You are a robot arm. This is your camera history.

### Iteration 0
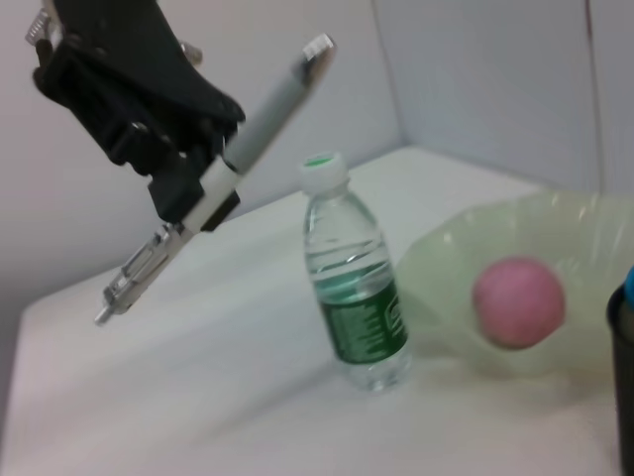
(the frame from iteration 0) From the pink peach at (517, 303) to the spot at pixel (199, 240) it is 0.514 m.

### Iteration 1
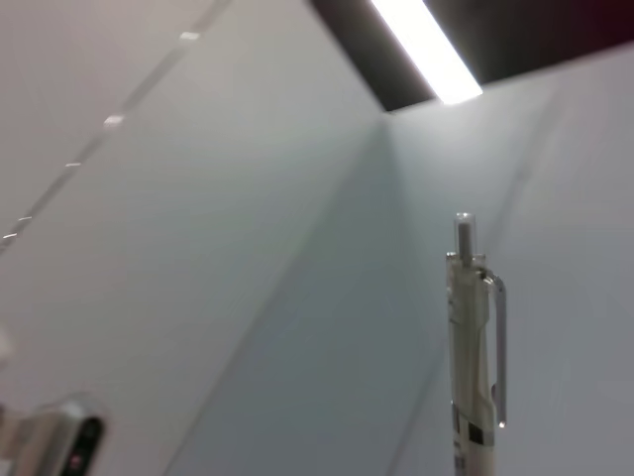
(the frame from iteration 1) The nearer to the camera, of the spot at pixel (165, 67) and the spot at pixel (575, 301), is the spot at pixel (575, 301).
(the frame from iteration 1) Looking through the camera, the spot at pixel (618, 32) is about 2.083 m away.
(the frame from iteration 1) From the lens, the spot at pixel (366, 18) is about 2.430 m away.
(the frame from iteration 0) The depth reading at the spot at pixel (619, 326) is 0.296 m.
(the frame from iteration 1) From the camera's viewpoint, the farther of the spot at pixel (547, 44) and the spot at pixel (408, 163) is the spot at pixel (547, 44).
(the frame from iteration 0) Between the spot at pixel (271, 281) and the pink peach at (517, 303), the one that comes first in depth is the pink peach at (517, 303).
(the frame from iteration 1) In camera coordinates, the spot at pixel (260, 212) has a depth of 1.023 m.
